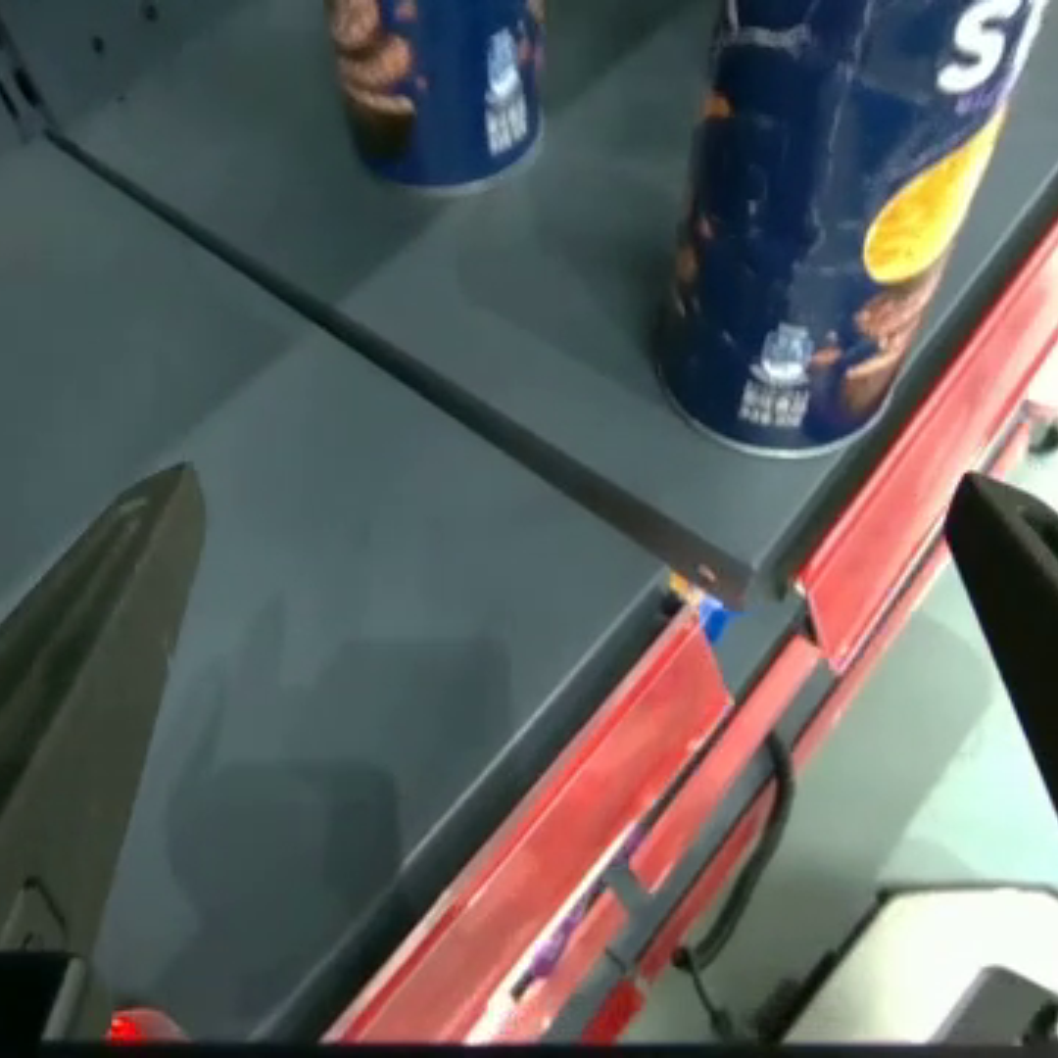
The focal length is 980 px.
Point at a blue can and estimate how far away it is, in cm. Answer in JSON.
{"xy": [859, 86], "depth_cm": 17.6}
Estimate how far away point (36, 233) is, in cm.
31.8
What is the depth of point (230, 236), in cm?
31.4
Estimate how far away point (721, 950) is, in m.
0.99
